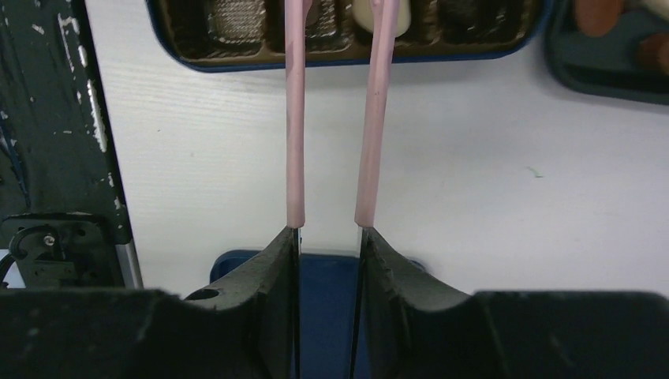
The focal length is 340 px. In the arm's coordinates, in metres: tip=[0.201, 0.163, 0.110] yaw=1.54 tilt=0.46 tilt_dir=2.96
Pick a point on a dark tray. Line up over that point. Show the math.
Dark tray: pixel (593, 66)
Spot straight below the gripper: (319, 152)
Offset right in the image ≈ 0.183 m
Offset up in the image ≈ 0.059 m
Image right, in the arm's axes = (cos(yaw), sin(yaw)) = (cos(1.54), sin(1.54)) = (0.031, 1.000)
Image up, in the arm's axes = (-sin(yaw), cos(yaw)) = (-1.000, 0.031)
Move = offset right * image right + offset up * image up = 0.183 * (0.031, 1.000) + 0.059 * (-1.000, 0.031) = (-0.053, 0.185) m
Target = tip + move = (0.201, 0.163) + (-0.053, 0.185) = (0.148, 0.348) m
Distance to move = sqrt((-0.053)^2 + 0.185^2) = 0.192 m
Lined up to begin with (within 0.02 m)? 0.192 >= 0.02, so no
